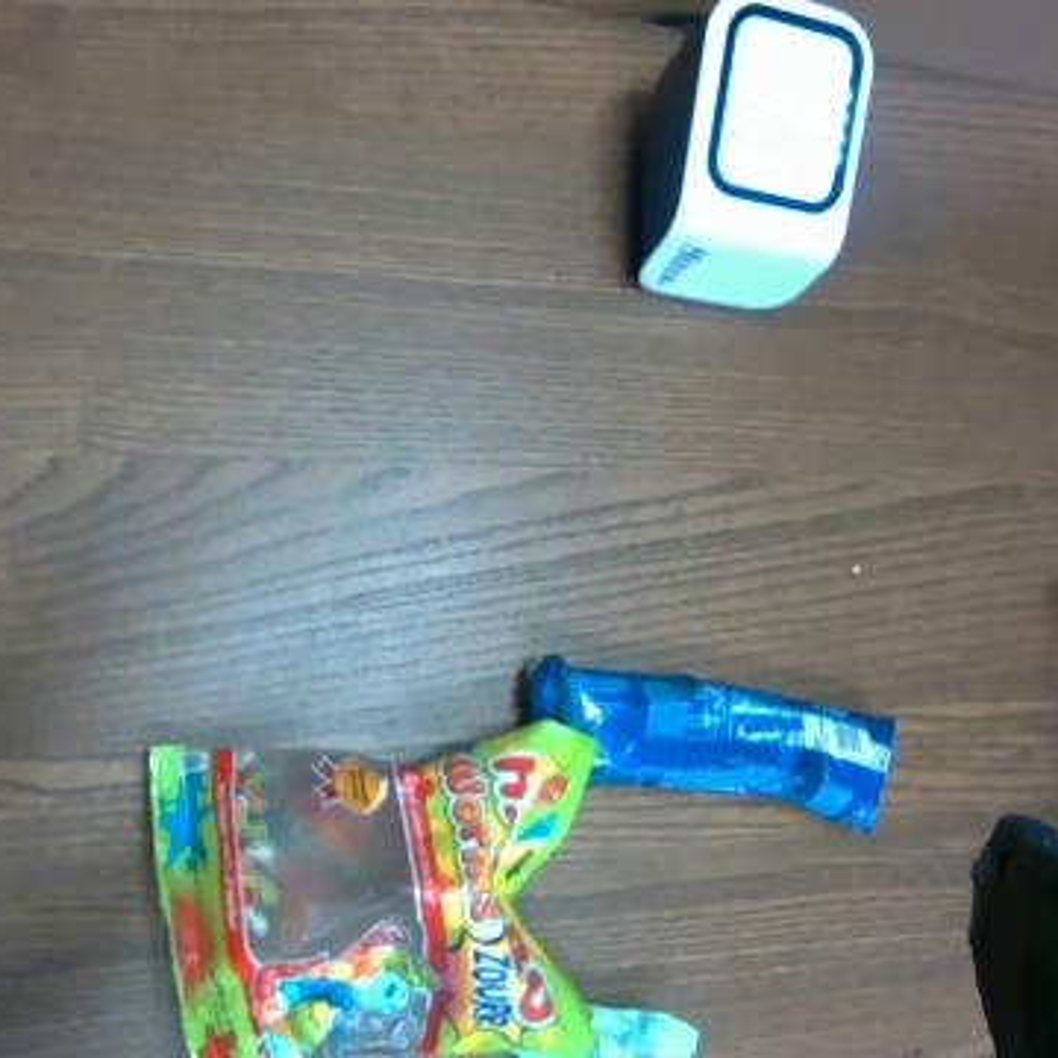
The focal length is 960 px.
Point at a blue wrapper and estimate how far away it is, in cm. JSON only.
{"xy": [697, 736], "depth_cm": 41.9}
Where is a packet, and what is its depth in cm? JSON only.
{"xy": [345, 862], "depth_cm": 36.4}
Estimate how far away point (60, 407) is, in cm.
40.1
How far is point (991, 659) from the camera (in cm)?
51.1
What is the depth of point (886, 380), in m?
0.524
